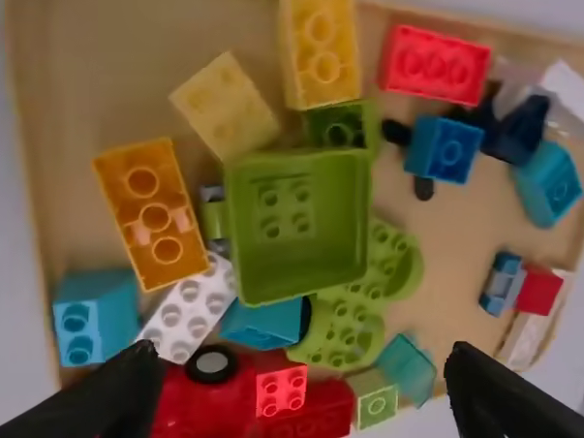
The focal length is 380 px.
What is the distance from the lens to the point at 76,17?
160 mm

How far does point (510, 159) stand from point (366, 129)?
3.73 inches

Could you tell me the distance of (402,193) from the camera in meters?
0.24

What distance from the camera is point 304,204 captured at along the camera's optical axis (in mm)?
180

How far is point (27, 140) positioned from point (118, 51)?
0.06 metres

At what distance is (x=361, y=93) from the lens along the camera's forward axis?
21.1 cm

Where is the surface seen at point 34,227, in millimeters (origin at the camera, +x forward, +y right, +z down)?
(173, -117, 4)

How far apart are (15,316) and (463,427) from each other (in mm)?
200

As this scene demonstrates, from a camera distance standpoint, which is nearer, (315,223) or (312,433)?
(315,223)

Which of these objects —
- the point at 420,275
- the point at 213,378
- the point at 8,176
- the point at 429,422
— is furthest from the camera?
the point at 429,422

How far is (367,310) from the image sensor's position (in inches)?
9.04

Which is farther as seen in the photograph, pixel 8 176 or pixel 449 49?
pixel 449 49

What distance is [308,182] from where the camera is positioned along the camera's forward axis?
177mm

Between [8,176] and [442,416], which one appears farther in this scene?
[442,416]

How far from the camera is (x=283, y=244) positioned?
0.18 meters

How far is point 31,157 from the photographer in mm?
168

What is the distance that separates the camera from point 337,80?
0.591 feet

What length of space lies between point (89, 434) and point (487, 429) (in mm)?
79

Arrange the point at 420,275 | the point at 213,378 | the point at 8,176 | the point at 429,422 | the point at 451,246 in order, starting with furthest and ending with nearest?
the point at 429,422, the point at 451,246, the point at 420,275, the point at 213,378, the point at 8,176

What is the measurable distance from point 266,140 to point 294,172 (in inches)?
0.94

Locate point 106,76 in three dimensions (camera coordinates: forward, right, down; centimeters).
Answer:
(16.9, -8.2, -6.3)

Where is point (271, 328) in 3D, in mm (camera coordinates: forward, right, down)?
(197, -11, 58)

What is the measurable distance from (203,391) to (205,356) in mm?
21
